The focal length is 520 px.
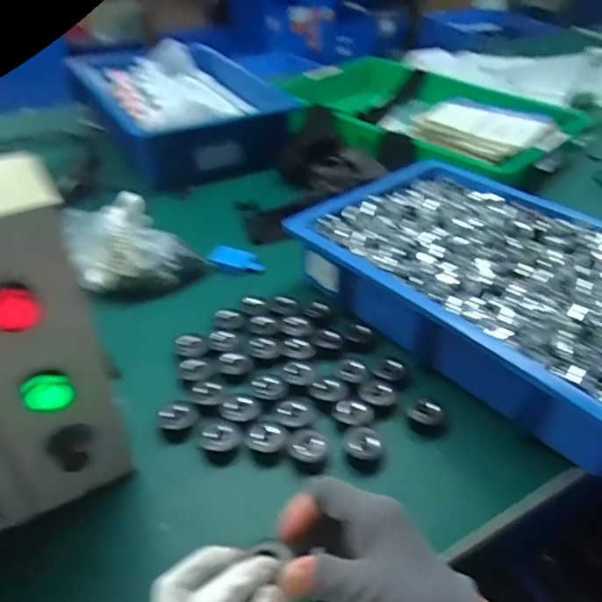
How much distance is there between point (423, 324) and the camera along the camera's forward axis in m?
0.547

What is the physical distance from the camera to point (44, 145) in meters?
0.951

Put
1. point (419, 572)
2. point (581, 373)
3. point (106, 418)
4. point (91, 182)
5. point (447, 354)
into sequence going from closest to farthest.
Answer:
point (419, 572), point (106, 418), point (581, 373), point (447, 354), point (91, 182)

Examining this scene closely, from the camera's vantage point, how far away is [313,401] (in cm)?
54.1

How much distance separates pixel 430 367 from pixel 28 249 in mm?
424

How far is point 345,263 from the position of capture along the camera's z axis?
23.44 inches

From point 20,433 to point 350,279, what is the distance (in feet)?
1.220

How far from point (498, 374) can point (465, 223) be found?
0.237 meters

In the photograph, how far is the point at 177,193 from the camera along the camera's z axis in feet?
2.932

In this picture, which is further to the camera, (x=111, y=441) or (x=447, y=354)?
(x=447, y=354)

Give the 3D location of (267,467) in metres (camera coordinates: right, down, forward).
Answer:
(-0.032, 0.157, 0.492)

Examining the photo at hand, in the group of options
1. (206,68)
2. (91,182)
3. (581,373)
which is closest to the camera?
(581,373)

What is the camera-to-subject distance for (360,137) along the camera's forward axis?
92.6 centimetres

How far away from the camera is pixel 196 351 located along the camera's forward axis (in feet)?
1.927

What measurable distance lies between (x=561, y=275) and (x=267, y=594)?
45.6cm

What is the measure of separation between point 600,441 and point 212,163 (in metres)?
0.730

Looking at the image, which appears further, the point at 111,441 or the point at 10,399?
the point at 111,441

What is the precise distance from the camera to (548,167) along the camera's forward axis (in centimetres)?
90.5

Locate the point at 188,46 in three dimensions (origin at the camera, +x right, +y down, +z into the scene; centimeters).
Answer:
(-25.2, -57.0, 116.5)

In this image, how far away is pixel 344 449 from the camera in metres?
0.493

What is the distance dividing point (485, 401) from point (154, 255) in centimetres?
42.8

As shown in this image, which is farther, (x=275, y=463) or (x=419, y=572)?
(x=275, y=463)

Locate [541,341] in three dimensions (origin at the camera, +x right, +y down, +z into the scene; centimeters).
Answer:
(23.3, 4.0, 50.6)
